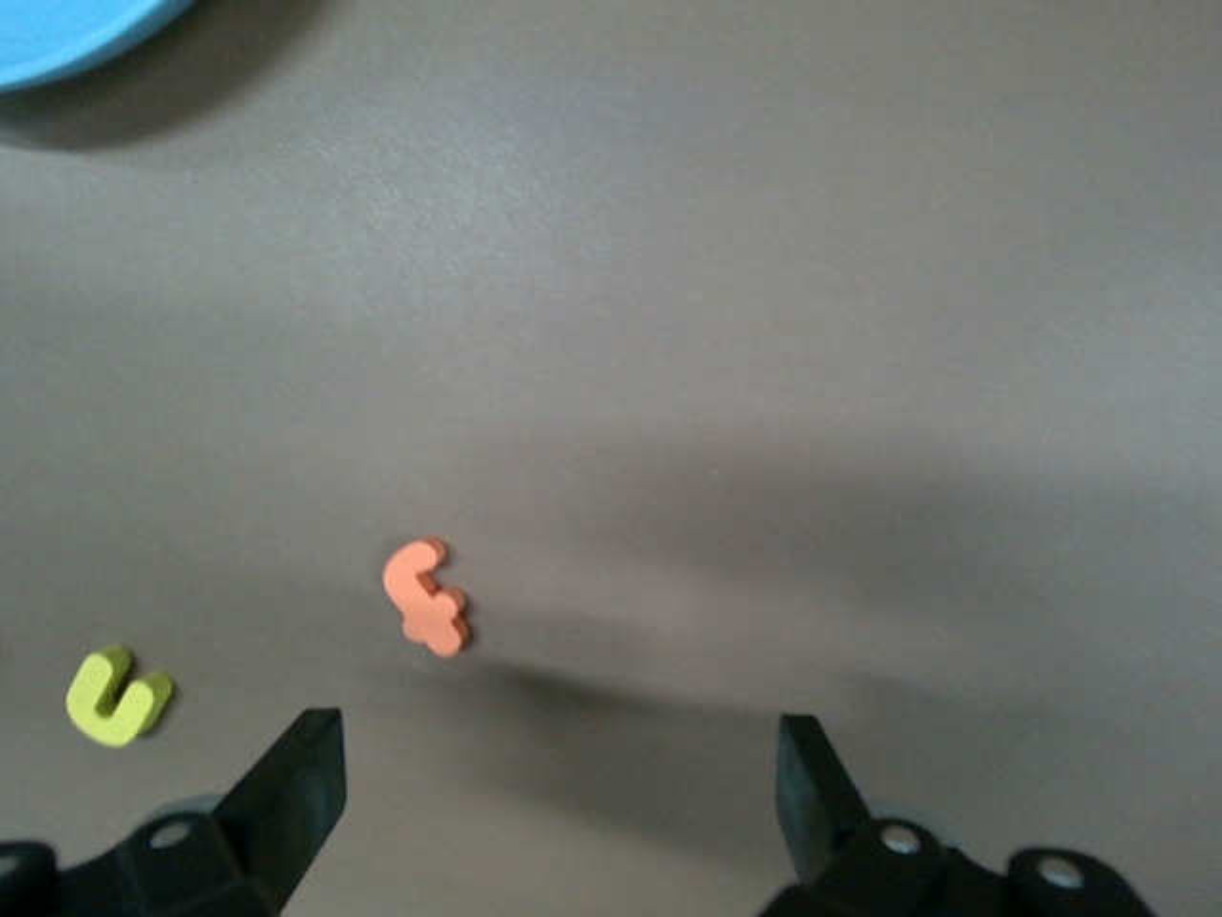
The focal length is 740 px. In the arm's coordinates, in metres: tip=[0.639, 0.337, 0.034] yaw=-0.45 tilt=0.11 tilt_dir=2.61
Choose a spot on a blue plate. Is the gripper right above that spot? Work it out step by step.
Blue plate: at (62, 52)
Going straight down, the gripper lands at: (589, 665)
Error right in the image ~ -0.110 m
Error up in the image ~ 0.151 m
Image right, in the arm's axes = (cos(yaw), sin(yaw)) = (cos(-0.45), sin(-0.45)) = (0.900, -0.435)
Image up, in the arm's axes = (-sin(yaw), cos(yaw)) = (0.435, 0.900)
Move = error right * image right + error up * image up = -0.110 * (0.900, -0.435) + 0.151 * (0.435, 0.900) = (-0.033, 0.184) m
New position = tip + move = (0.639, 0.337) + (-0.033, 0.184) = (0.606, 0.521) m
Distance to move = sqrt((-0.033)**2 + 0.184**2) = 0.187 m
Lined up (within 0.02 m)? 0.187 >= 0.02, so no
